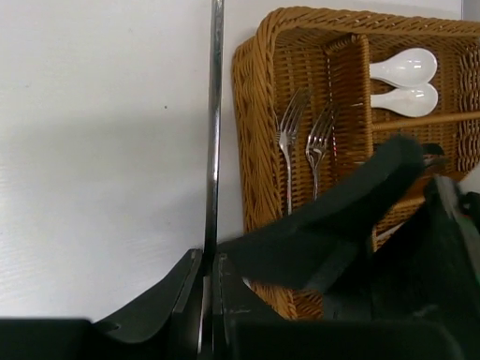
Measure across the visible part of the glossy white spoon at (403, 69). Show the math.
Real span: about 4.0 cm
Opposite edges: (399, 53), (409, 87)
Apparent span = sqrt((409 - 399)^2 + (87 - 53)^2) = 35 px
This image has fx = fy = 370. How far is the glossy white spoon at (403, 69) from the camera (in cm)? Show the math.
Distance = focal length * real span / apparent span = 370 * 4.0 / 35 = 42.3 cm
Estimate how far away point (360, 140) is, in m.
0.360
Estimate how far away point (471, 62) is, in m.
0.480
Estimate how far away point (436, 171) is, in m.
0.503
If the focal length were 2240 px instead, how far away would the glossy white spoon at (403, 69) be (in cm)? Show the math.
Distance = focal length * real span / apparent span = 2240 * 4.0 / 35 = 256.0 cm
